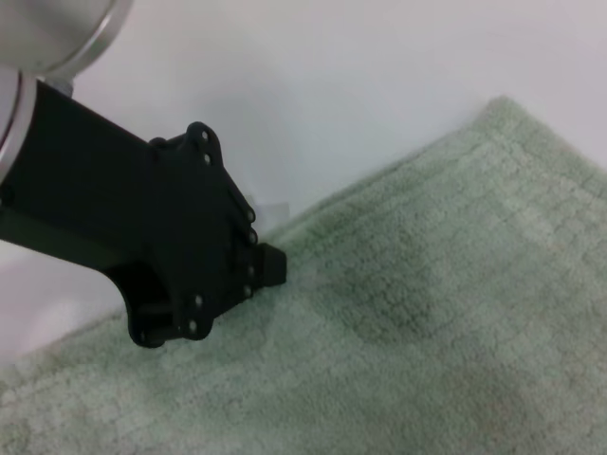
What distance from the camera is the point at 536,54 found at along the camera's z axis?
0.330 m

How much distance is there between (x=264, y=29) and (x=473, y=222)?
186mm

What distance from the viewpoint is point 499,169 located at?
0.290 meters

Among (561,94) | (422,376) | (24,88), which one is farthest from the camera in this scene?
(561,94)

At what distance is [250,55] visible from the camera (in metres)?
0.352

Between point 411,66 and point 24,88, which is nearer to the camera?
point 24,88

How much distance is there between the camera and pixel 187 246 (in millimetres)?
194

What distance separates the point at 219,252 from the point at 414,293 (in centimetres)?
9.3

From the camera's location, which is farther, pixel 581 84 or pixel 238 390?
pixel 581 84

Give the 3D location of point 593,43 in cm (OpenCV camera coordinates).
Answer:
(16.1, -10.6, 33.0)

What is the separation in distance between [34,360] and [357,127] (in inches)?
7.66

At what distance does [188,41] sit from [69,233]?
242 mm

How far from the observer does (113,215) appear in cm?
16.6

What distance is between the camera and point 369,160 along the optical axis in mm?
301

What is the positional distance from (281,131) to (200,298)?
14.6 centimetres

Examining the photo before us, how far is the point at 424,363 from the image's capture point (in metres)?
0.238

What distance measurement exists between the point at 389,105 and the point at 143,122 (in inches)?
5.51

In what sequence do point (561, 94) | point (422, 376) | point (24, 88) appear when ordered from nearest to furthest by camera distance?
point (24, 88) < point (422, 376) < point (561, 94)

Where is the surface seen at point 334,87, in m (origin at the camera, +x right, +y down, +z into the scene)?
(0.014, -0.082, 0.332)

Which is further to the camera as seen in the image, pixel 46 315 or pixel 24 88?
pixel 46 315

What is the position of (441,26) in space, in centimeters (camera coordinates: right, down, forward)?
(8.0, -12.3, 35.1)

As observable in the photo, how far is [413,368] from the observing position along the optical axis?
0.778 feet

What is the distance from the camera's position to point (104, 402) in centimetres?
24.2
